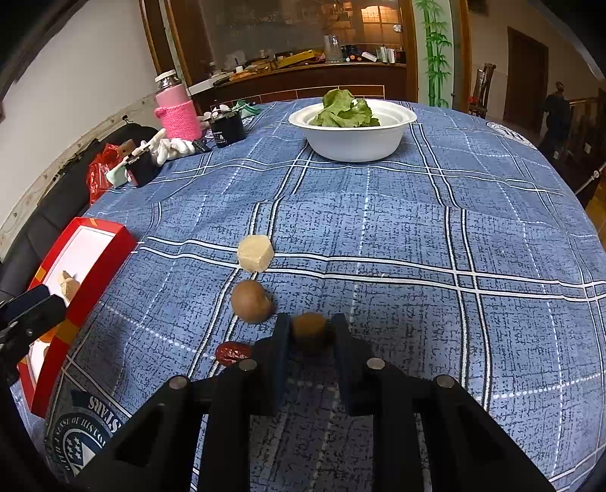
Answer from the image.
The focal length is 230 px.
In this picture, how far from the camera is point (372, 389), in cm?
6.8 centimeters
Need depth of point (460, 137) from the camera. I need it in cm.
26.9 centimeters
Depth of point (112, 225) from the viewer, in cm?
21.1 centimeters
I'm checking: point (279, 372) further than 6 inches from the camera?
Nope
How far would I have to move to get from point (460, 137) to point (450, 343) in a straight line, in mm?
327 millimeters
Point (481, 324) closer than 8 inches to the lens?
Yep
